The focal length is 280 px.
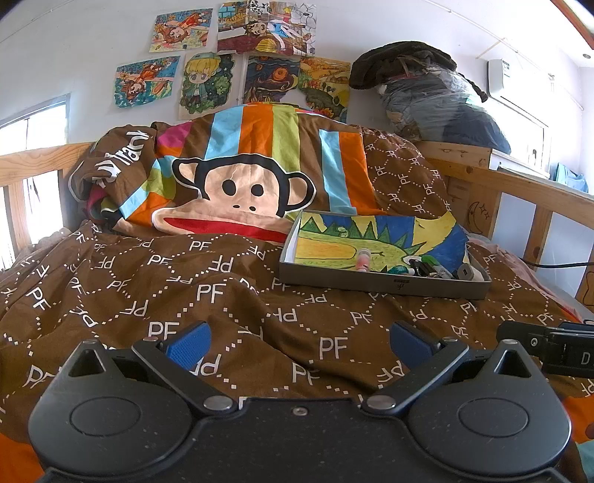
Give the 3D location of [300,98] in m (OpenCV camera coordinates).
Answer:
(-0.001, -0.783, 1.227)

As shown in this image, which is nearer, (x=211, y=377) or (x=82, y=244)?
(x=211, y=377)

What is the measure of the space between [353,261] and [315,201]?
23.7 centimetres

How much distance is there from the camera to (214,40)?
1037 millimetres

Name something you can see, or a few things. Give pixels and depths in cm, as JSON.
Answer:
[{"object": "shallow grey box", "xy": [382, 287], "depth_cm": 40.9}, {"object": "striped monkey-face pillow", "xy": [241, 185], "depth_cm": 62.6}]

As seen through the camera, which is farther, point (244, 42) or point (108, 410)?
point (244, 42)

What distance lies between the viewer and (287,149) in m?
0.724

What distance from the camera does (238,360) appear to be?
0.246 metres

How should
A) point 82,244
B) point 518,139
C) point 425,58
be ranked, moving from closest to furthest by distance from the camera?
point 82,244 → point 425,58 → point 518,139

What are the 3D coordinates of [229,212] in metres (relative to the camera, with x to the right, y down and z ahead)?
(-0.148, -0.089, 0.560)

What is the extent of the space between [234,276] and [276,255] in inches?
5.06

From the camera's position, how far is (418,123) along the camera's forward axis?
100.1cm

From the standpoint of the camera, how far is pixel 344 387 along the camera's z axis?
239 mm

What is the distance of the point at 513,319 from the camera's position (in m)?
0.334

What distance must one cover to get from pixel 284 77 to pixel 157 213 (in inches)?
41.86

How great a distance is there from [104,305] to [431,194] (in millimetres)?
774

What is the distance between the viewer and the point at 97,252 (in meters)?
0.383

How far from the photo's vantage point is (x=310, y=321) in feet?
1.064
